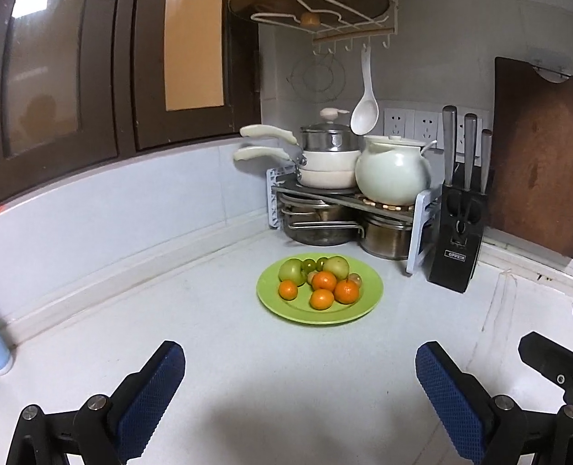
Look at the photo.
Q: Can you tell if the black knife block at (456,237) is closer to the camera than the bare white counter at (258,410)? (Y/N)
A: N
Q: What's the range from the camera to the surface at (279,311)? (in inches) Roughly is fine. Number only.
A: 17
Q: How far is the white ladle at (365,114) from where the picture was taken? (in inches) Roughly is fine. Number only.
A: 23
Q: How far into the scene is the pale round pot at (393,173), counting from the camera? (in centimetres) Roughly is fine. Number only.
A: 48
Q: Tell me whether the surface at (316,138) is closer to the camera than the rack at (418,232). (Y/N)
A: N
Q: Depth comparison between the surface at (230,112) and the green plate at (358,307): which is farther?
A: surface at (230,112)
